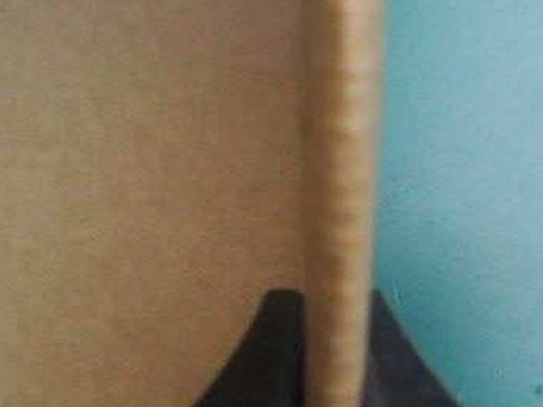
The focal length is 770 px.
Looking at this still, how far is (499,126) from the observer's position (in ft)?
1.24

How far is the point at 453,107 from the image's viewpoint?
0.39 meters

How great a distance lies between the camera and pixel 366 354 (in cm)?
9.6

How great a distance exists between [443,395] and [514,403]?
0.925ft

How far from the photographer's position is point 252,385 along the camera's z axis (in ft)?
0.30

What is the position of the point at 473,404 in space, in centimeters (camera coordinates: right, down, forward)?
(9.1, 9.0, 35.1)

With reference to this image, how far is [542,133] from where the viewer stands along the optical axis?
371mm

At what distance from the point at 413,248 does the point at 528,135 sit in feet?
0.26

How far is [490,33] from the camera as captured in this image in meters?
0.39

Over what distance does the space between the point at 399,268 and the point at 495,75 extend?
110 millimetres

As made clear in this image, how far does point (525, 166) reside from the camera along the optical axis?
1.213ft

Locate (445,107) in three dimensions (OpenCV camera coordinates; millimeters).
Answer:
(89, -49, 388)

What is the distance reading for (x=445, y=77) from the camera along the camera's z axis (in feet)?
1.28

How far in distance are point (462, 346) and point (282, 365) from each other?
0.920 ft

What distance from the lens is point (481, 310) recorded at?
1.181ft

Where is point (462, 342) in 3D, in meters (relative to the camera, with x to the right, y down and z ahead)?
(0.088, 0.064, 0.359)
